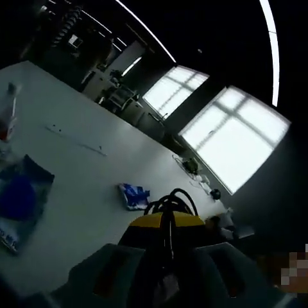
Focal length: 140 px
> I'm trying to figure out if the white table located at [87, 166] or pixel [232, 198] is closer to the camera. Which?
the white table located at [87, 166]
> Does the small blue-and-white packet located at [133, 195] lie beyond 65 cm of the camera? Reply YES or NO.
NO
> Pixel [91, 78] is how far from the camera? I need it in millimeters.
2525 mm
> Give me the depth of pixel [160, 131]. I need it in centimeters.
174.3 cm
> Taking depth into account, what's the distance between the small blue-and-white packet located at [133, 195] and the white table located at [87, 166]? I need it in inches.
7.2 in
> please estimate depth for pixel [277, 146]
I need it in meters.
1.586 m
